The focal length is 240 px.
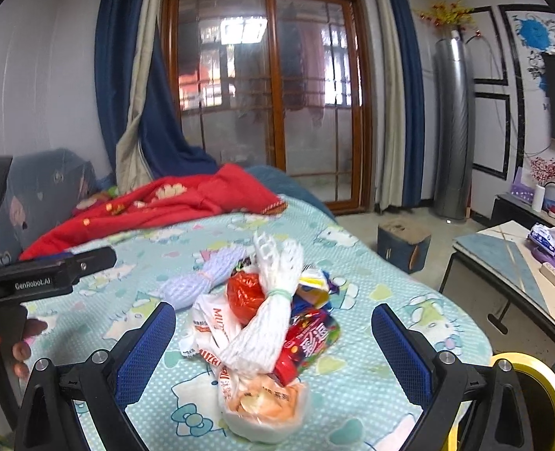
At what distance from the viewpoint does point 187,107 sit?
1.594m

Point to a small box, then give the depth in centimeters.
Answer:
[404,245], 115.2 centimeters

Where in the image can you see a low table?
(531,280)

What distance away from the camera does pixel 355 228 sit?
6.055ft

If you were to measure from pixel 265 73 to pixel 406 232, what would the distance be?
151.9 cm

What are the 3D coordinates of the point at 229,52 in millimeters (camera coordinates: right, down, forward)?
(-363, -1365, 1502)

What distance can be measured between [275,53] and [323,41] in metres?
0.499

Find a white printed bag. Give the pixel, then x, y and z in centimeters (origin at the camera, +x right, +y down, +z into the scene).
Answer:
(260, 406), at (-1.1, 12.0, 12.7)

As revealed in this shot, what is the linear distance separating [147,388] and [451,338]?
13.22 inches

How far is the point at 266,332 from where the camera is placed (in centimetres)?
16.0

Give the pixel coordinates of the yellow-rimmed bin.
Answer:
(543, 406)

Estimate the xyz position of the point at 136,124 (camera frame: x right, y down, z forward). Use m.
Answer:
(-0.770, -0.568, 1.079)

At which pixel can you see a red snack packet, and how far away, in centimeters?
(307,347), 20.5 centimeters

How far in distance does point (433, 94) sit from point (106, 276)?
2696 mm

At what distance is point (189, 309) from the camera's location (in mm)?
293

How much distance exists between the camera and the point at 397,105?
162.9 centimetres

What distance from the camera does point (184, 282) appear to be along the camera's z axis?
28.6cm

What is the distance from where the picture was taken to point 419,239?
3.726 feet

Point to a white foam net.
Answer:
[272, 315]

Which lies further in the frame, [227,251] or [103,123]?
[103,123]

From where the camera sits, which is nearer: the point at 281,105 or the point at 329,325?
the point at 329,325

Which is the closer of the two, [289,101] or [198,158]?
[198,158]

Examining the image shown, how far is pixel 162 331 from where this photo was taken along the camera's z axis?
0.298 ft
